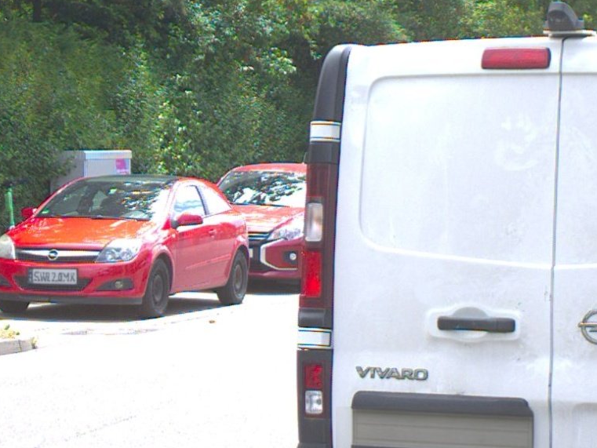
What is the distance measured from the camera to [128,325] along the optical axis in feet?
85.3

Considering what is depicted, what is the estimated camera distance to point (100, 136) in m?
35.5

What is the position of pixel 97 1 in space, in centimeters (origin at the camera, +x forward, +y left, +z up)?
(3979, 298, 329)

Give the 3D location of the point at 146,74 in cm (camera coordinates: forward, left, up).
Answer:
(3908, 221, 217)

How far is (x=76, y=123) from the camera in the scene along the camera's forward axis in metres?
35.2

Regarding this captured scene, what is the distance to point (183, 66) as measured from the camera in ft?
133

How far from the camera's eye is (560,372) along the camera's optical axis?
8.75 m

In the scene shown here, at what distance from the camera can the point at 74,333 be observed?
24945 millimetres

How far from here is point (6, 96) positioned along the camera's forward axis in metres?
33.3

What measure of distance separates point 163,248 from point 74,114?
904 cm

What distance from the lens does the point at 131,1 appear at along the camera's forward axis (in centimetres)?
4007

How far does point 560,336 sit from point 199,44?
1264 inches

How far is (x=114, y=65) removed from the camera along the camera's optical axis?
3810cm

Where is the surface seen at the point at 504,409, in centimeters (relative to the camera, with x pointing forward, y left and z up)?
(879, -67, -60)

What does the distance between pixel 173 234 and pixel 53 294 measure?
53.3 inches
